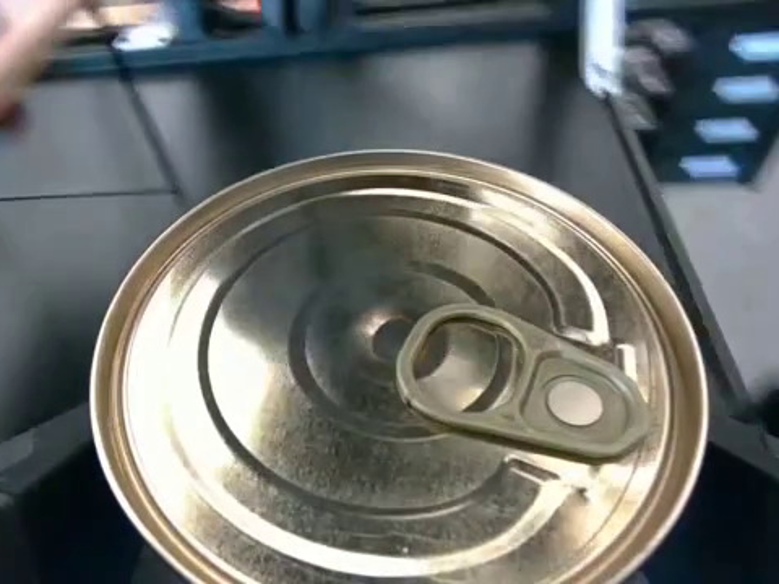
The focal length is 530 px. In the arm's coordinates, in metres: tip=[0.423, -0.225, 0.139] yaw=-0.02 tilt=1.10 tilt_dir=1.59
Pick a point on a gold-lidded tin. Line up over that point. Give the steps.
Gold-lidded tin: at (291, 477)
Going straight down, the gripper lands at: (379, 388)
Error right in the picture ≈ -0.013 m
Error up in the picture ≈ -0.029 m
Picture right, in the arm's axes = (cos(yaw), sin(yaw)) = (cos(-0.02), sin(-0.02)) = (1.000, -0.020)
Picture up, in the arm's axes = (-sin(yaw), cos(yaw)) = (0.020, 1.000)
Move = error right × picture right + error up × picture up = -0.013 × (1.000, -0.020) + (-0.029) × (0.020, 1.000) = (-0.014, -0.029) m
New position = tip + move = (0.423, -0.225) + (-0.014, -0.029) = (0.409, -0.254) m
Distance to move = √((-0.014)² + (-0.029)²) = 0.032 m
Lined up before the move (within 0.02 m)? 0.032 ≥ 0.02, so no
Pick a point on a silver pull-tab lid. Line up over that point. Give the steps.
Silver pull-tab lid: at (570, 412)
Going straight down, the gripper lands at: (379, 388)
Error right in the picture ≈ 0.025 m
Error up in the picture ≈ -0.023 m
Picture right, in the arm's axes = (cos(yaw), sin(yaw)) = (cos(-0.02), sin(-0.02)) = (1.000, -0.020)
Picture up, in the arm's axes = (-sin(yaw), cos(yaw)) = (0.020, 1.000)
Move = error right × picture right + error up × picture up = 0.025 × (1.000, -0.020) + (-0.023) × (0.020, 1.000) = (0.025, -0.024) m
New position = tip + move = (0.423, -0.225) + (0.025, -0.024) = (0.448, -0.249) m
Distance to move = √(0.025² + (-0.024)²) = 0.035 m
Lined up before the move (within 0.02 m)? 0.035 ≥ 0.02, so no
